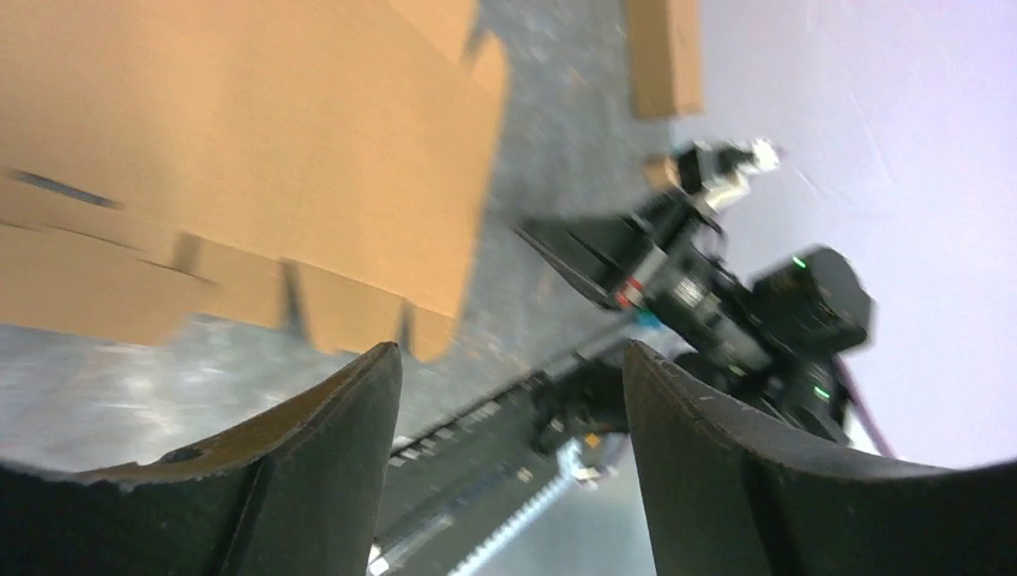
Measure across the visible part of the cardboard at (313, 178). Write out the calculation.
Real size: about 26.0 cm
Edge pixels: (47, 178), (487, 178)
Size in pixels = 487 - 47 = 440 px
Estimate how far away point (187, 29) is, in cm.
23.4
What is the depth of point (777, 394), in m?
0.374
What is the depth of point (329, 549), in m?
0.093
